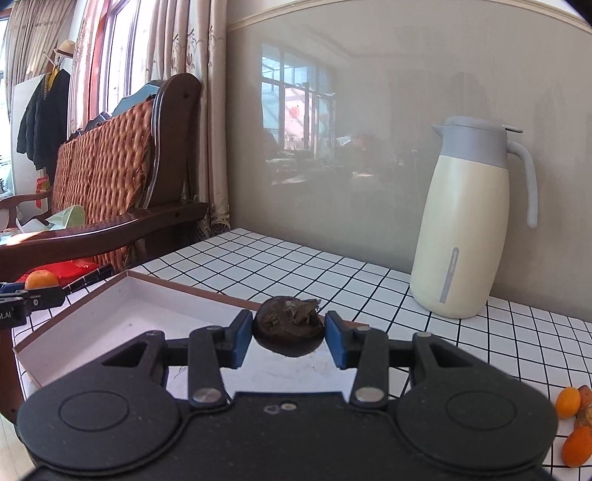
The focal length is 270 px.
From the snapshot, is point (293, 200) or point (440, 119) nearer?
point (440, 119)

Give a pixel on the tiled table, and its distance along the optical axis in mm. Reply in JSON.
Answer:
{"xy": [296, 255], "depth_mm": 535}

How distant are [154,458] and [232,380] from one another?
0.231m

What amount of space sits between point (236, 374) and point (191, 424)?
0.748ft

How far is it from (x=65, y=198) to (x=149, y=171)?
98.1 centimetres

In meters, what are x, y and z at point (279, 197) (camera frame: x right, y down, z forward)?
(-0.022, -0.125, 0.630)

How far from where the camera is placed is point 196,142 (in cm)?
64.4

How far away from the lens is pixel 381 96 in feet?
1.408

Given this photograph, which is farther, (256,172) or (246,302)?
(256,172)

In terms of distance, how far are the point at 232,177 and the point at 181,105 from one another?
0.235m

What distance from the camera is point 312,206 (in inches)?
23.03

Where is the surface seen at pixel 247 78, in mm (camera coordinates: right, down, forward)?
(-101, -422, 577)

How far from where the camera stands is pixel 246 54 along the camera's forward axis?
0.556 meters

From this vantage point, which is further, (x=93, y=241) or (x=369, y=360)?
(x=93, y=241)

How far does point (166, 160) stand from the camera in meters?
0.586

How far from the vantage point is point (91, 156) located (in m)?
0.848

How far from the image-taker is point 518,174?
1.072 ft

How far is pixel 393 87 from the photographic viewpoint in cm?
41.0
